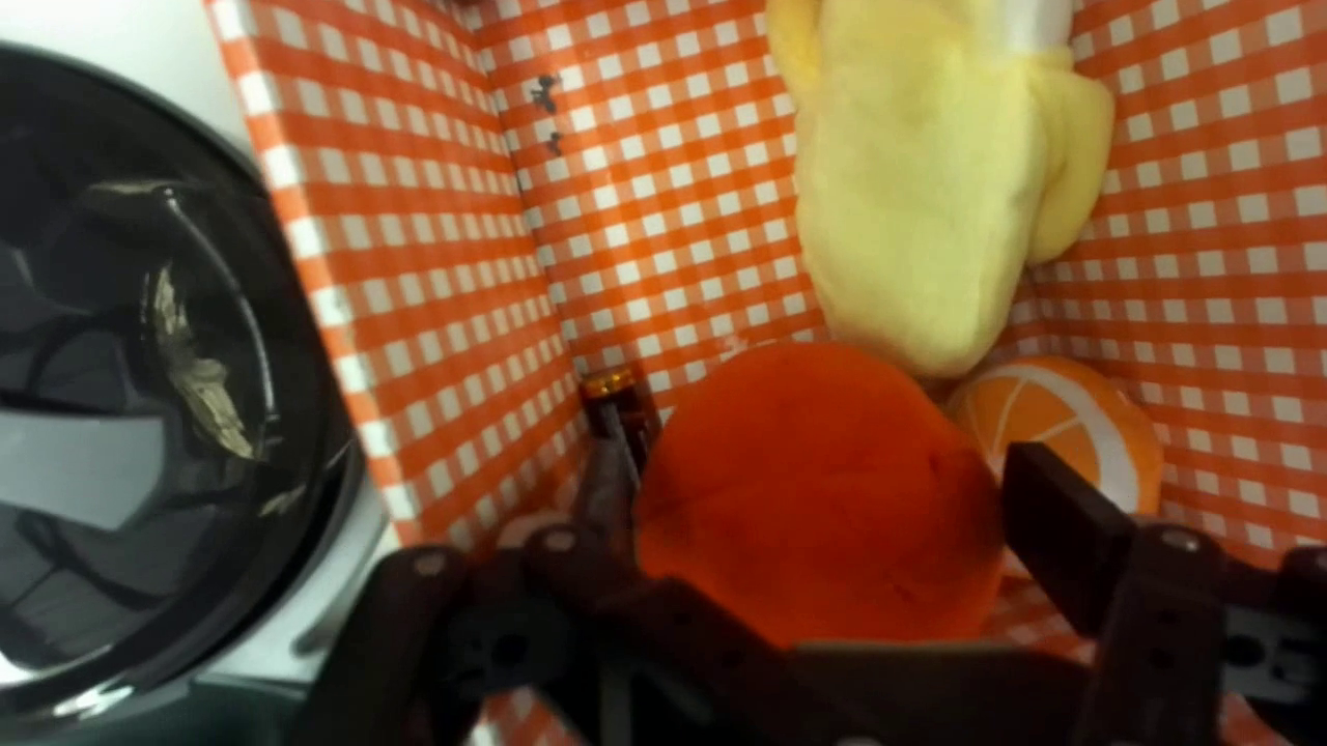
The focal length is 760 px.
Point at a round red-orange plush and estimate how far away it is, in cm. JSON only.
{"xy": [819, 560], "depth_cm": 15.4}
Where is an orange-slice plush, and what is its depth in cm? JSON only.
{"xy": [1089, 431], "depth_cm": 18.2}
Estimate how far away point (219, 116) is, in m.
0.196
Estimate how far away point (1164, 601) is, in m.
0.095
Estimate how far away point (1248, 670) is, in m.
0.114
